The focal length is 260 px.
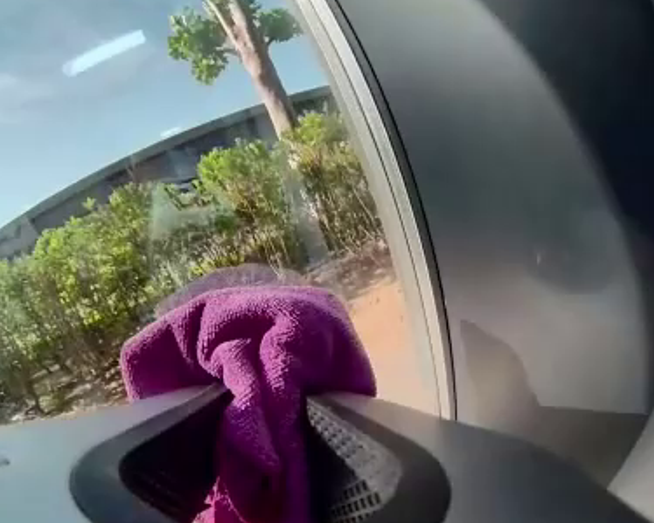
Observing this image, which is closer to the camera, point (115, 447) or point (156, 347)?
point (115, 447)

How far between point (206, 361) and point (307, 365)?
3.9cm

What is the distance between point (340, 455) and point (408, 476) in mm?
32

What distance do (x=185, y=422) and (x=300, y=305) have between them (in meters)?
0.055

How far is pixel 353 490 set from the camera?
0.067 meters

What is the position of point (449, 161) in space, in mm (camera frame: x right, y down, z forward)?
(57, -45, 115)

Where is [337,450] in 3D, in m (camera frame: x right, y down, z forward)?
(0.005, 0.060, 0.074)

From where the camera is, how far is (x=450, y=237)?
0.133 meters

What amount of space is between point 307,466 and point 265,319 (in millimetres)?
59

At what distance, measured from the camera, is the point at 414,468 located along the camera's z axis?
0.051 meters

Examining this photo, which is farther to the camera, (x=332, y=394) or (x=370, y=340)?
(x=370, y=340)

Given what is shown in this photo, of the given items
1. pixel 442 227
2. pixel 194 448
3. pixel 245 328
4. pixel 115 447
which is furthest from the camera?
pixel 442 227

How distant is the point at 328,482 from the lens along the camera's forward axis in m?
0.079

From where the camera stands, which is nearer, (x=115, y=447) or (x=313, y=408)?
(x=115, y=447)

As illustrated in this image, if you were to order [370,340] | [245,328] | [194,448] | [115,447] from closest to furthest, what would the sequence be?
[115,447] → [194,448] → [245,328] → [370,340]

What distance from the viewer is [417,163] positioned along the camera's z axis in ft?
0.419

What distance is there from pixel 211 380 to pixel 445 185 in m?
0.134

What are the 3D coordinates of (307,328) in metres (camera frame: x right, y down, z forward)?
(-0.007, 0.025, 0.094)

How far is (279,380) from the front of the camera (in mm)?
85

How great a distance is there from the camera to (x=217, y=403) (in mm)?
79

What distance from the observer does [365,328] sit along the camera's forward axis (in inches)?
30.03

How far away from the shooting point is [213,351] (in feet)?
0.301

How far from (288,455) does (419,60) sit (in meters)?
0.168
